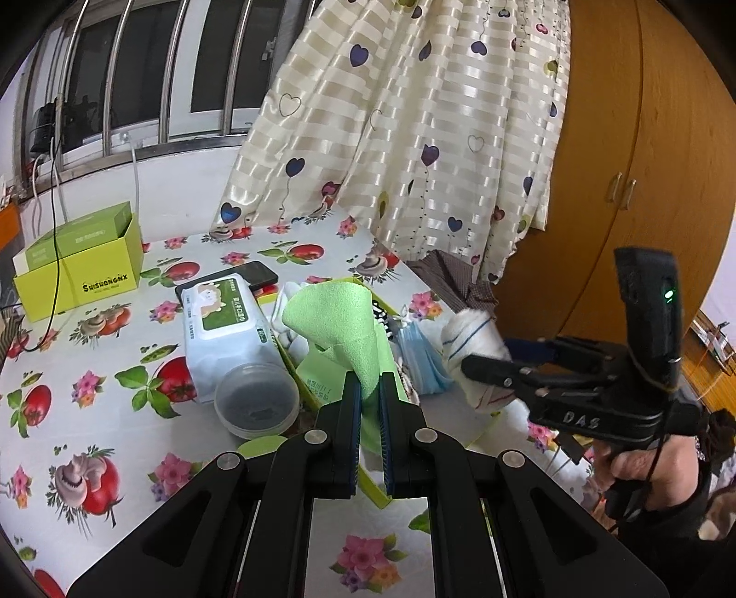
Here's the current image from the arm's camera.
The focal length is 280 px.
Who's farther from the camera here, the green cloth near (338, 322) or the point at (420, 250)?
point at (420, 250)
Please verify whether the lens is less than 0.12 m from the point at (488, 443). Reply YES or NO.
NO
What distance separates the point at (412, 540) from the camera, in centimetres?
17.2
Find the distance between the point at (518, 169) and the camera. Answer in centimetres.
70.5
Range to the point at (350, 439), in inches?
3.2
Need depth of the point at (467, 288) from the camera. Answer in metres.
0.706
